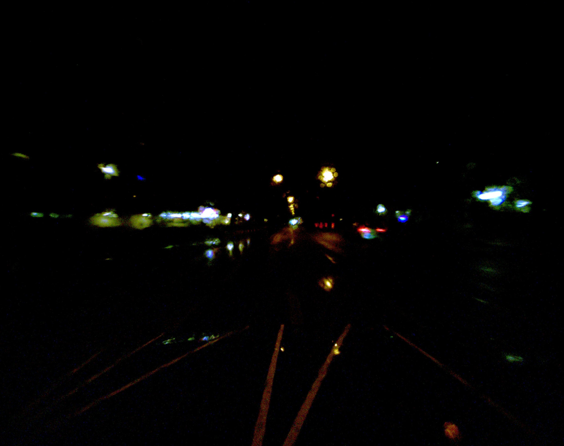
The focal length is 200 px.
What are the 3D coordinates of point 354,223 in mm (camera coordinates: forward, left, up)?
(48517, -17448, 341)

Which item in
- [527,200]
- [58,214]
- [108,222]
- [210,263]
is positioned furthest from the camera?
[527,200]

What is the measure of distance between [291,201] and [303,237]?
39.5 metres

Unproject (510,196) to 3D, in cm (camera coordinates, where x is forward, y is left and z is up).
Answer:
(3257, -3738, 479)

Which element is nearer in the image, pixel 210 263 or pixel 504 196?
pixel 210 263

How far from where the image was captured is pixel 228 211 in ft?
120

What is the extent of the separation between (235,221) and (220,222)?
5.93 metres

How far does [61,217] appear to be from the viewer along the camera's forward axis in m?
23.6

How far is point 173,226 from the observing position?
35063 millimetres

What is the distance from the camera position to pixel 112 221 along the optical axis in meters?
28.0

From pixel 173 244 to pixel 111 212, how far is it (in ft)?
54.8

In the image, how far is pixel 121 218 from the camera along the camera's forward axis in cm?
2919

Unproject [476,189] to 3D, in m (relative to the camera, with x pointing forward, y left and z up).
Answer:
(34.23, -33.40, 6.18)

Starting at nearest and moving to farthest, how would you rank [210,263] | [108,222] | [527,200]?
[210,263]
[108,222]
[527,200]

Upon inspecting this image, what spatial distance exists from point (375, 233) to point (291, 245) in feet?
20.6

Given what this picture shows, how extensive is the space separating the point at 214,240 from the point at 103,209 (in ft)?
67.0

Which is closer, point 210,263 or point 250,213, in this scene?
point 210,263

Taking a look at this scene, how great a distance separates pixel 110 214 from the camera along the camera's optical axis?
1103 inches

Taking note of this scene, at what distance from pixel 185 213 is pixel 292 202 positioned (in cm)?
3613

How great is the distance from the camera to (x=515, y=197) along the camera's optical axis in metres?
32.4

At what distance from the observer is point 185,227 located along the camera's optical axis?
29.9m

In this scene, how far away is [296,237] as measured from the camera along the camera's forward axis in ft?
82.4
